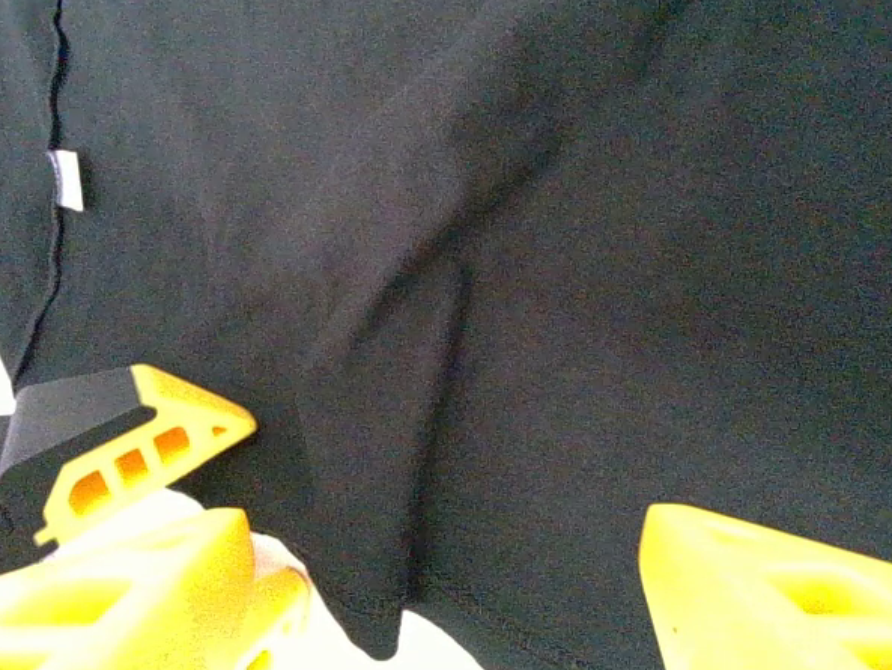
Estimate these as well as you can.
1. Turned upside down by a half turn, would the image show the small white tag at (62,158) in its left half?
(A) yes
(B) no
(B)
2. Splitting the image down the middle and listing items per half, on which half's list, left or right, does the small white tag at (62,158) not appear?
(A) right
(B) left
(A)
